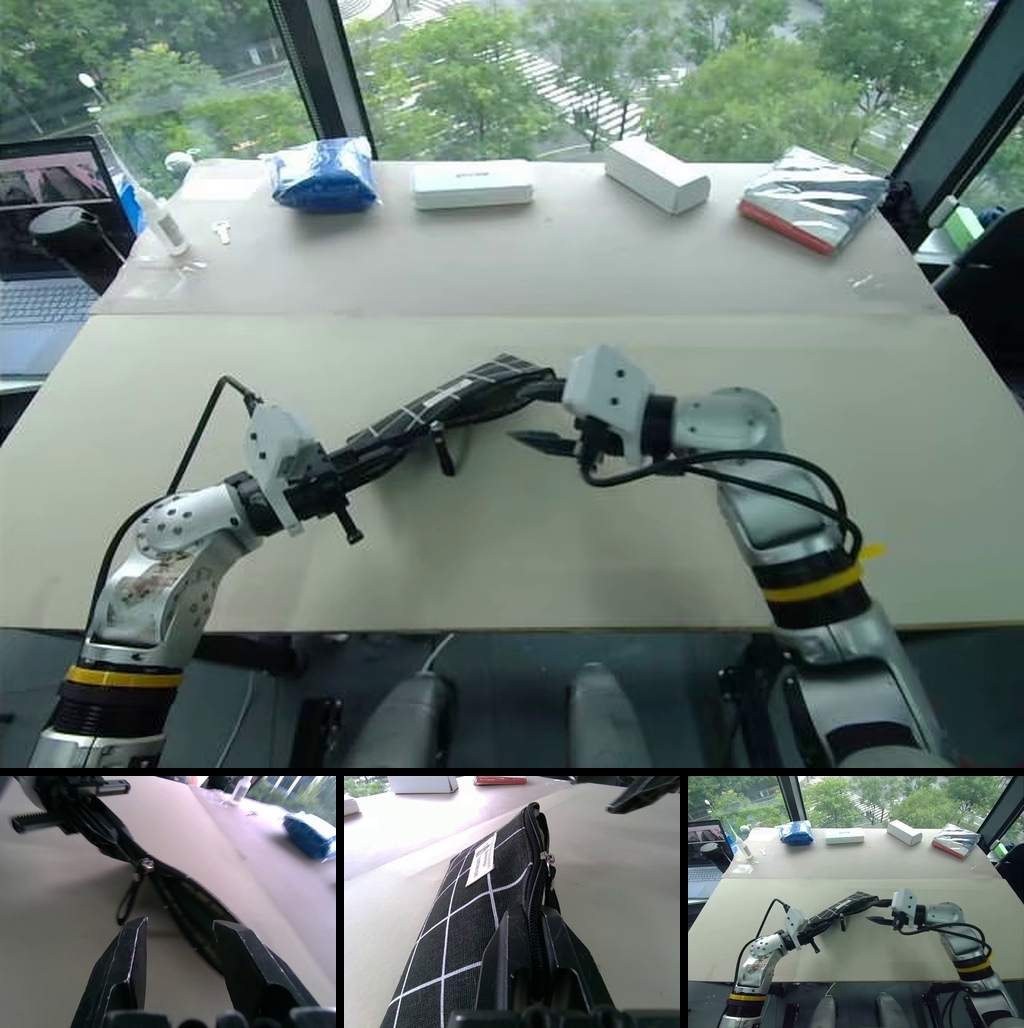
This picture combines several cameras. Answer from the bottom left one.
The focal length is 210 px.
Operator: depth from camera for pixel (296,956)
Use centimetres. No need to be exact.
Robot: The camera is 26 cm from pixel (296,956).
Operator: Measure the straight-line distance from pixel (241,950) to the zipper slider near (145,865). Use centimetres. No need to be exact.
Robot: Estimated: 12 cm.
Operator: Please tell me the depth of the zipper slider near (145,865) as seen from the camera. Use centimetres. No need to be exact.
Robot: 17 cm from the camera.
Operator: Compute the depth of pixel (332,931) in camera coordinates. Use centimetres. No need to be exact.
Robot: Maybe 32 cm.
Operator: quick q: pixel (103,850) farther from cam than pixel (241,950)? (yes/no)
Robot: yes
